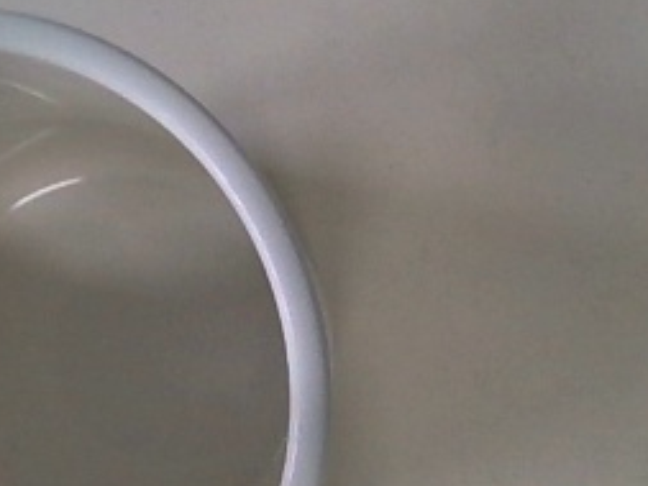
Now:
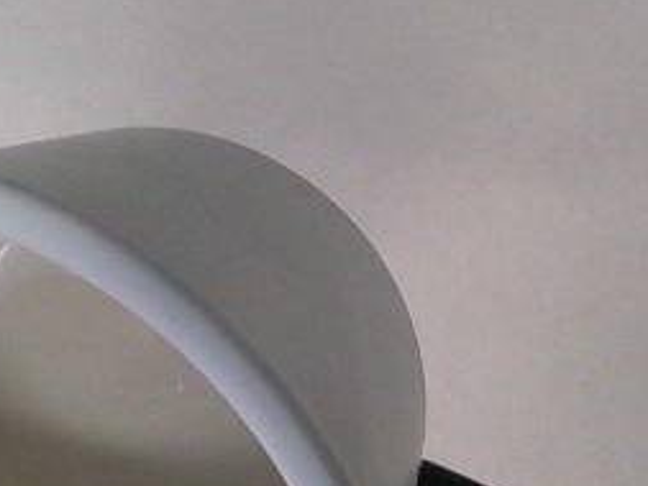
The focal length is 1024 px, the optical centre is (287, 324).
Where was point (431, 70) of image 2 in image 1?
out of view
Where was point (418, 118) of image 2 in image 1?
[273, 17]
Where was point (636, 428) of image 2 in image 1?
[541, 432]
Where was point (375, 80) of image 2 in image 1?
out of view
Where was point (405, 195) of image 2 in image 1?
[253, 119]
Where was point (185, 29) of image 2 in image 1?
out of view
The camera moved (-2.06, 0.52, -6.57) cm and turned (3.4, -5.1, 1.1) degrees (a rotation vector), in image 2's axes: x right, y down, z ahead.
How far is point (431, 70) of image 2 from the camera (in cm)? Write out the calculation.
Match in image 1: out of view, so can't triangulate
Depth ≈ 27.5 cm
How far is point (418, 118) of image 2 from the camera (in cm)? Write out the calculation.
Match in image 1: (273, 17)
Lens distortion: small
Corrected for the turn = (273, 17) rotated by (-3.4, 5.1, -1.1) degrees = (359, 81)
Parallax in x = 359 - 418 = -59 px
Pixels from centre = 359 - 287 = 72 px
Depth = (focal length · move right - pixels from centre · move ahead) / parallax = (1024 · (-2.06) - 72 · (-6.57)) / (-59) = (-2109.44 - (-473.04)) / (-59) = -1636.4 / (-59) = 27.7 cm
